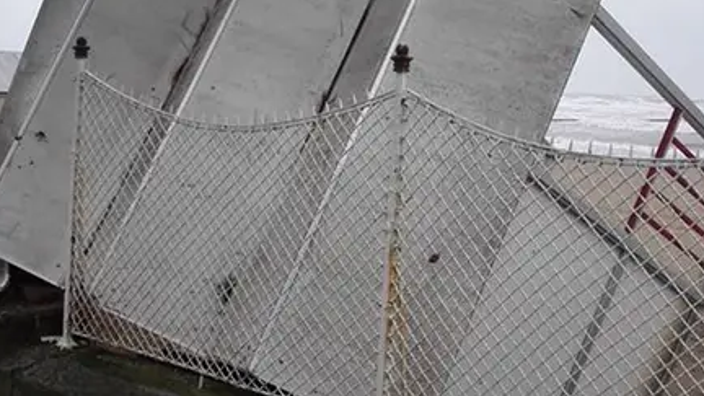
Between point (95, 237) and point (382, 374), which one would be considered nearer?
point (382, 374)

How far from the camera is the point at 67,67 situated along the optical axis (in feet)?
17.4

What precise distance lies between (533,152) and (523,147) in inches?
3.4

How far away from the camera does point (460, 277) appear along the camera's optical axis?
14.5 feet

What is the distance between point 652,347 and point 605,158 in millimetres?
1203

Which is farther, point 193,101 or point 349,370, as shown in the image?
point 193,101

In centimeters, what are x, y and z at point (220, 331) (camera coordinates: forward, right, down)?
(468, -63, 64)

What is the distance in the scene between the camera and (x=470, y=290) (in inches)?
172

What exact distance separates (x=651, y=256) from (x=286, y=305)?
1.61 meters

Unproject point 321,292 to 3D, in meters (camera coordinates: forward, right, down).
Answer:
(4.40, -0.14, 0.42)

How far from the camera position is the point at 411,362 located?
4214 mm

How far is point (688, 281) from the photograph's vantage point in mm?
4272

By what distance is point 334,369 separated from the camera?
4284 millimetres

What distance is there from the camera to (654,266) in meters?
4.32

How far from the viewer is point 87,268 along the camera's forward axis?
5058 mm

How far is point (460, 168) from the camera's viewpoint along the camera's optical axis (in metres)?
4.33

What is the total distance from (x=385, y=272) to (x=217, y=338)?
3.63 feet

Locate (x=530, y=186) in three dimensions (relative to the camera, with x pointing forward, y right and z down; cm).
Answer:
(437, 77, -5)

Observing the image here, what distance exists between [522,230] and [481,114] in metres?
0.68

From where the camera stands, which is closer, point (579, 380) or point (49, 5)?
point (579, 380)

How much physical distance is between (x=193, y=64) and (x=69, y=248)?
1.24 m
